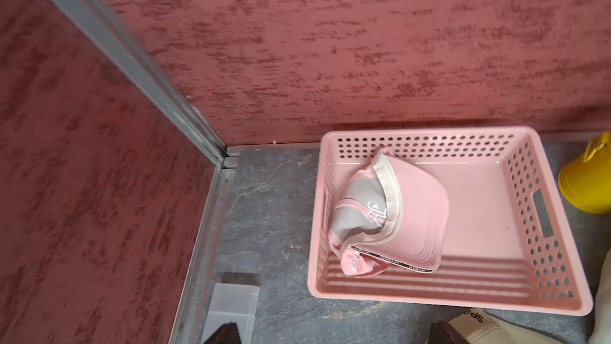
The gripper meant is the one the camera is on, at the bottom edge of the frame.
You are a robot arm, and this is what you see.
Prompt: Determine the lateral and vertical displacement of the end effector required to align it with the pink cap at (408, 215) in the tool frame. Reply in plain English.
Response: The in-plane displacement from the gripper axis to the pink cap at (408, 215) amounts to 126 mm right and 119 mm down.

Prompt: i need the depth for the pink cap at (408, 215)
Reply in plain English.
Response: Somewhere near 405 mm.

